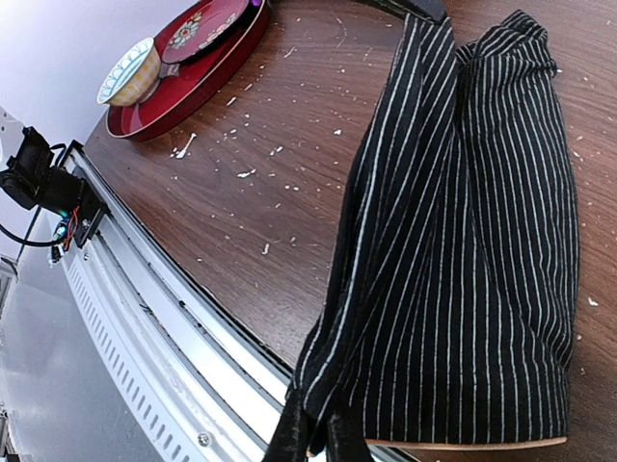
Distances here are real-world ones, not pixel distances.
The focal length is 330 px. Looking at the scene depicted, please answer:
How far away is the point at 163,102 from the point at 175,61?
0.213ft

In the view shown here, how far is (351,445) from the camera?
0.062 meters

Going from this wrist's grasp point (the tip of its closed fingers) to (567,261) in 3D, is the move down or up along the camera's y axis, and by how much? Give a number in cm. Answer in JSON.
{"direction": "up", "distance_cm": 3.7}

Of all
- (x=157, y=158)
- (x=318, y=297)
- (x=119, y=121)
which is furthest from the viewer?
(x=119, y=121)

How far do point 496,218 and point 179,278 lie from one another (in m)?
0.239

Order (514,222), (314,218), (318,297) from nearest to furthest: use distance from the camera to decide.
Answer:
1. (514,222)
2. (318,297)
3. (314,218)

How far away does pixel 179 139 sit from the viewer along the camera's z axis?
336 mm

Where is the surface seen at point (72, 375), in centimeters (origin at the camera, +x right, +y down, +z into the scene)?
(-27.8, 17.1, 28.3)

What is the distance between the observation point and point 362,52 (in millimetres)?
263

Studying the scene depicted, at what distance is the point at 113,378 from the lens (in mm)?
251

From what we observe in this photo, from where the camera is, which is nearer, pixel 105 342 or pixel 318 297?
pixel 318 297

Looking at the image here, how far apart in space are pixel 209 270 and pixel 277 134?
12.5 cm

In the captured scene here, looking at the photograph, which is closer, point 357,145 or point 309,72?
point 357,145

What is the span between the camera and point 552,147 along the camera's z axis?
0.157 m

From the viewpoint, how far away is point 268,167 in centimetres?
25.8

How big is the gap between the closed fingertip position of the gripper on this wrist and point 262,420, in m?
0.118

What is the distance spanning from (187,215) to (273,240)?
102 mm

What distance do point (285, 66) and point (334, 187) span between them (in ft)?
0.526

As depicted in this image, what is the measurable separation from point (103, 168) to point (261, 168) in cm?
31.2

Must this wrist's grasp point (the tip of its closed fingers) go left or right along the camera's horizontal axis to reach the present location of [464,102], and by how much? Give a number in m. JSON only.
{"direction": "right", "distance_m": 0.096}

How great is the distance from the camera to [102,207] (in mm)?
356

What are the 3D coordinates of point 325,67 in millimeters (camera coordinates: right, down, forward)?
(12, -147, 275)

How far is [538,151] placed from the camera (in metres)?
0.159

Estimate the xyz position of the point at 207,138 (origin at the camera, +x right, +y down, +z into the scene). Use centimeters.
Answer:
(-10.6, -9.2, 31.2)

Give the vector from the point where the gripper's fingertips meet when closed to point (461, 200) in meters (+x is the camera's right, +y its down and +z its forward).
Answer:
(0.078, -0.070, 0.072)

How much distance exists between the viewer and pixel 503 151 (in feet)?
0.550

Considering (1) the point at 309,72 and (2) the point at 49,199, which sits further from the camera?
(2) the point at 49,199
